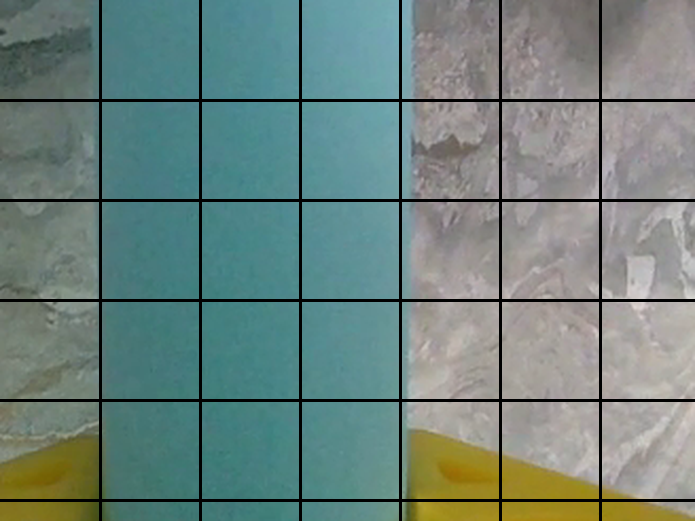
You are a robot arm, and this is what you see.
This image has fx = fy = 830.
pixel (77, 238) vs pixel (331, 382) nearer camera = pixel (331, 382)
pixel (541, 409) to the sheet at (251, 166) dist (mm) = 226
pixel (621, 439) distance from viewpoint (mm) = 352
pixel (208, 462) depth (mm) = 65
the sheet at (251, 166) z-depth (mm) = 60
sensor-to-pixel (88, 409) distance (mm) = 121
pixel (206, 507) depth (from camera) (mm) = 65
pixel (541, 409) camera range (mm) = 270
